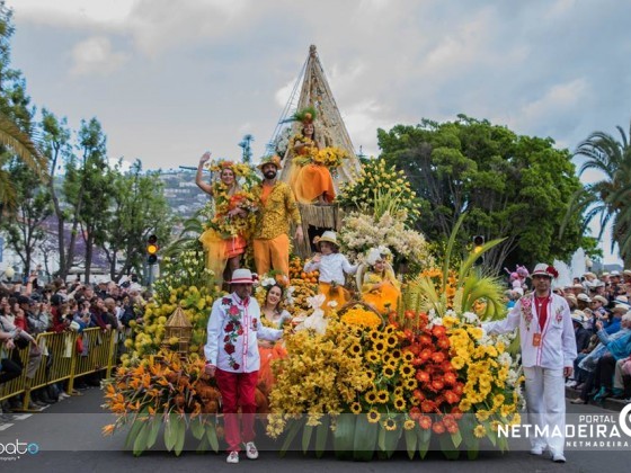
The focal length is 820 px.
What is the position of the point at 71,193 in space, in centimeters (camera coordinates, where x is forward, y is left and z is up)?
(4267, 1271, 226)

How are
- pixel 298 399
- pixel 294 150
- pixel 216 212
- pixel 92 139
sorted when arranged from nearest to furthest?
pixel 298 399
pixel 216 212
pixel 294 150
pixel 92 139

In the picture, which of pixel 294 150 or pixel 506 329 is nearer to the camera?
pixel 506 329

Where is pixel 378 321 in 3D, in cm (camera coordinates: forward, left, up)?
(872, -67, -91)

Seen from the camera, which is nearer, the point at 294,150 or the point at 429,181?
the point at 294,150

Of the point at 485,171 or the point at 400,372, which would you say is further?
the point at 485,171

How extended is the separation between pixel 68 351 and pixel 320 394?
7.55 m

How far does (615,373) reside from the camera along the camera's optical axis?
44.5 ft

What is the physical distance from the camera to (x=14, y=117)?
16571 millimetres

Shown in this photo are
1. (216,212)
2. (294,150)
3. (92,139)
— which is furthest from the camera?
(92,139)

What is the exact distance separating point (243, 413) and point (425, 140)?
39.1 metres

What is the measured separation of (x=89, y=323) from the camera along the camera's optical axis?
16.5 metres

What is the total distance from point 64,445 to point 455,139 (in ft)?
126

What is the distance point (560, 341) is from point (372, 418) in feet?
7.51

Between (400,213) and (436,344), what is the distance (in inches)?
284

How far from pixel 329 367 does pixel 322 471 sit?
1.04 meters

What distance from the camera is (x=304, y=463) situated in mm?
8125

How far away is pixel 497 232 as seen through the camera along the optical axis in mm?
44205

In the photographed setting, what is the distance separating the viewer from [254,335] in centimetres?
833

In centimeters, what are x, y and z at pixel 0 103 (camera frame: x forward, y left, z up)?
(1459, 561, 238)

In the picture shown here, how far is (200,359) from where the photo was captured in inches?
351

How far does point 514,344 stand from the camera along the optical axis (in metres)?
9.61

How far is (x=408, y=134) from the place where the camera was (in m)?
46.9
